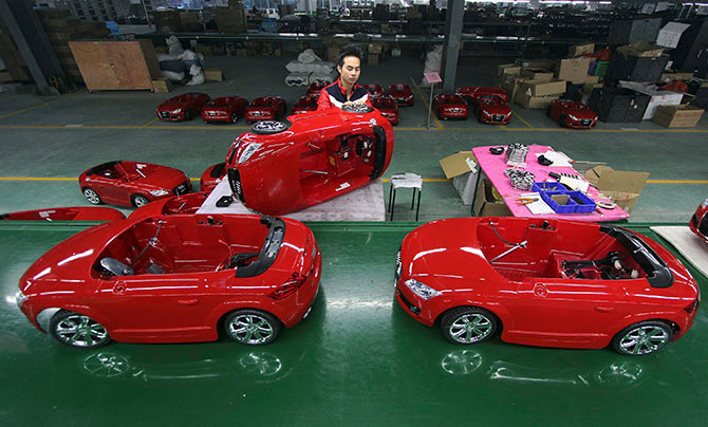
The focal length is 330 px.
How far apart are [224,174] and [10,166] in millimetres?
6300

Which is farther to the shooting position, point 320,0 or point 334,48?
point 320,0

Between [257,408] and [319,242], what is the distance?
1.99 meters

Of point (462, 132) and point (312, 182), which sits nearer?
point (312, 182)

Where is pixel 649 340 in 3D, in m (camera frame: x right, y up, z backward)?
(2.36, -1.02, -2.65)

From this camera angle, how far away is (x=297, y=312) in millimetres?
2723

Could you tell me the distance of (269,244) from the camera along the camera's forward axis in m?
2.89

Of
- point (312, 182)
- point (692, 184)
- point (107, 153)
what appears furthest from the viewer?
point (107, 153)

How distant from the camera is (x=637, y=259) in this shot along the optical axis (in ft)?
9.21

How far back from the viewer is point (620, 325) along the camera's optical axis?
253 cm

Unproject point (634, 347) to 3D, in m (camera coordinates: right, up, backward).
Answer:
(2.28, -1.09, -2.69)

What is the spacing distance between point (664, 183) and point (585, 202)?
494 cm

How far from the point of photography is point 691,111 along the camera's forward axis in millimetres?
10711

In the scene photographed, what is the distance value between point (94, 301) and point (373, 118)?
3540 mm

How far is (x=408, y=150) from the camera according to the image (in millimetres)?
8984

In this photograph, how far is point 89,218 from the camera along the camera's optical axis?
16.7ft

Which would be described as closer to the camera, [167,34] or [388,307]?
[388,307]

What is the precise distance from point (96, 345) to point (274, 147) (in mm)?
2406

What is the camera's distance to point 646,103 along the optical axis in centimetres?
1112

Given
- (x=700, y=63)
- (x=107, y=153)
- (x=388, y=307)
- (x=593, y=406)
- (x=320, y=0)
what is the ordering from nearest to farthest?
1. (x=593, y=406)
2. (x=388, y=307)
3. (x=107, y=153)
4. (x=700, y=63)
5. (x=320, y=0)

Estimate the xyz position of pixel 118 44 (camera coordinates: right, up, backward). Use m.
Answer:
(-9.64, 6.91, -13.58)

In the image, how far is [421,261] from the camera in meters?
2.87

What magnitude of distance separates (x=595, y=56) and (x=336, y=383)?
18.4 metres
